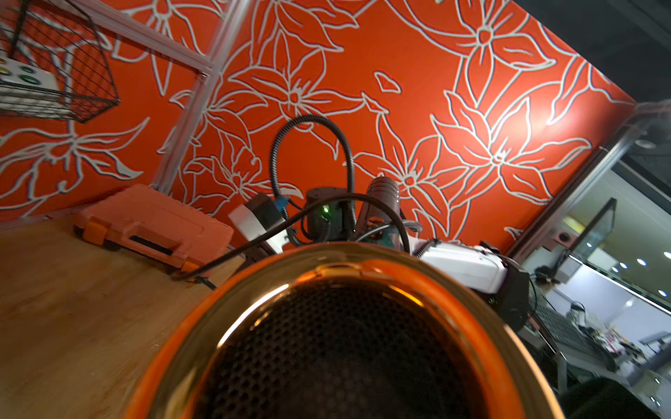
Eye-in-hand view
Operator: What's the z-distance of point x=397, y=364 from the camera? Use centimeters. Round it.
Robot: 7
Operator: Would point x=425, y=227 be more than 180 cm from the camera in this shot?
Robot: No.
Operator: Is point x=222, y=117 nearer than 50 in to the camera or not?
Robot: Yes.
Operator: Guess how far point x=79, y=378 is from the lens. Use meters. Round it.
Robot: 0.32
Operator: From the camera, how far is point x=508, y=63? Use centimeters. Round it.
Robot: 61
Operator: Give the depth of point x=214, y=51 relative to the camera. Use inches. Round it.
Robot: 26
